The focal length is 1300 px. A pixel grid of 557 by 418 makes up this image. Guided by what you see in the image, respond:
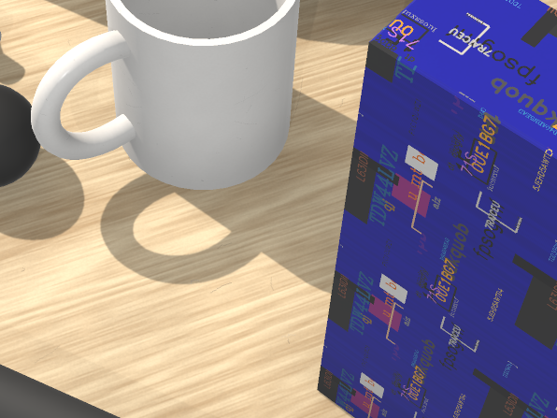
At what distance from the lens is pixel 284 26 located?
0.441m

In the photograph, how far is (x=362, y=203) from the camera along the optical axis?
1.146 feet

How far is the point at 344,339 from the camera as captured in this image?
1.342ft

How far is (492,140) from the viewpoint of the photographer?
0.295m

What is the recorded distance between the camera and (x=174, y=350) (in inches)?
17.90

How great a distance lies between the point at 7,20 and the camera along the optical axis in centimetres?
53.8

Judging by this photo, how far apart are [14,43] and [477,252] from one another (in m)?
0.268

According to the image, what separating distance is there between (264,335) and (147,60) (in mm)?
104

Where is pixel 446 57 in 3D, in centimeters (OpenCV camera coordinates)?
(3.9, -3.5, 29.9)

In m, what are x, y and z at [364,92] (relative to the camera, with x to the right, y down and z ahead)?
(0.021, -0.028, 0.315)

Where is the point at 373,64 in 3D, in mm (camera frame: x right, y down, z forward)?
(22, -34, 306)

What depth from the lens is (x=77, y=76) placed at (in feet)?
1.431

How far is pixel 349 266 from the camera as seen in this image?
1.235 ft

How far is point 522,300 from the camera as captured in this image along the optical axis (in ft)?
1.080
